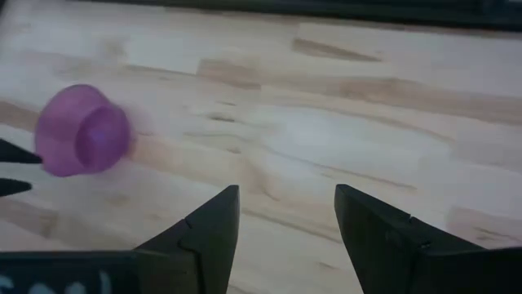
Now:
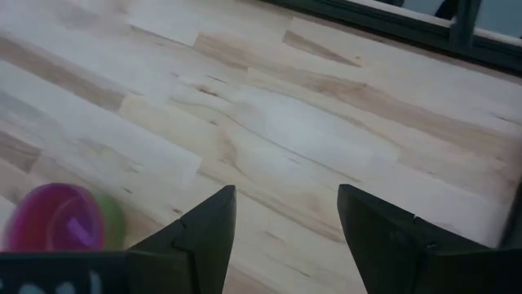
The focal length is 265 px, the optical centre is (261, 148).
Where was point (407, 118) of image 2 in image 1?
[451, 107]
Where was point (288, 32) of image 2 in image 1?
[296, 39]
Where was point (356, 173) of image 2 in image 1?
[407, 179]
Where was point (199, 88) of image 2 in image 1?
[212, 117]
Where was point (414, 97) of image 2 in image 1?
[454, 82]
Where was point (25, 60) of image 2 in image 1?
[29, 120]
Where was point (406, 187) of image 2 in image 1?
[469, 185]
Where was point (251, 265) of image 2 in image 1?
out of view
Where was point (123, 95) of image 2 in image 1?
[134, 139]
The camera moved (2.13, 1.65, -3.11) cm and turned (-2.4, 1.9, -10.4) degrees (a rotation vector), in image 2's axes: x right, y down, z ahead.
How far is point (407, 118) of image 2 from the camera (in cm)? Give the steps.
Match in image 1: (451, 107)
Lens distortion: small
Corrected for the turn = (451, 107) rotated by (2.4, -1.9, 10.4) degrees = (444, 130)
Shift in x = 444 - 407 = 37 px
Pixels from centre = 444 - 261 = 183 px
Depth = (focal length * move right - pixels from centre * move ahead) / shift = (265 * 2.13 - 183 * (-3.11)) / 37 = (564.45 - (-569.13)) / 37 = 1133.58 / 37 = 30.6 cm
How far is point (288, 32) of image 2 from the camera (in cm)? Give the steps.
Match in image 1: (296, 39)
Lens distortion: small
Corrected for the turn = (296, 39) rotated by (2.4, -1.9, 10.4) degrees = (308, 34)
Shift in x = 308 - 288 = 20 px
Pixels from centre = 308 - 261 = 47 px
Depth = (focal length * move right - pixels from centre * move ahead) / shift = (265 * 2.13 - 47 * (-3.11)) / 20 = (564.45 - (-146.17)) / 20 = 710.62 / 20 = 35.5 cm
